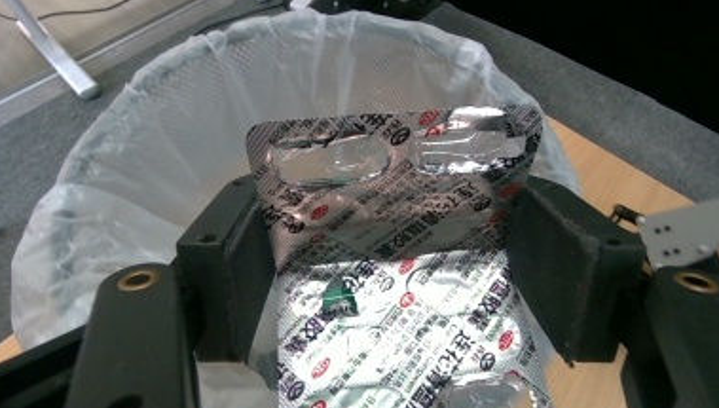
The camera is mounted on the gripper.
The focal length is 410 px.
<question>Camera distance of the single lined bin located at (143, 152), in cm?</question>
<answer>Roughly 21.6 centimetres from the viewpoint.</answer>
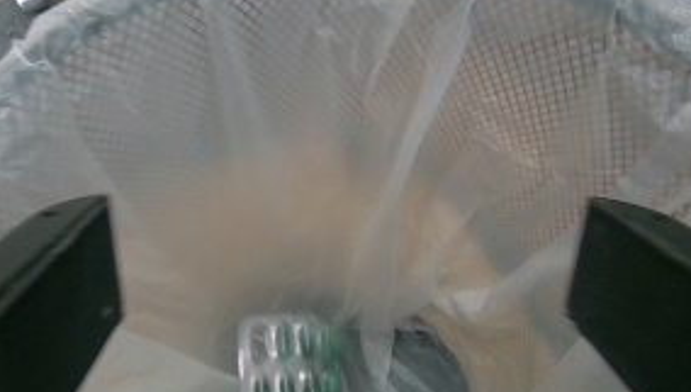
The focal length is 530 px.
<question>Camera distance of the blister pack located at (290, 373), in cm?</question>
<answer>Roughly 29.7 centimetres from the viewpoint.</answer>
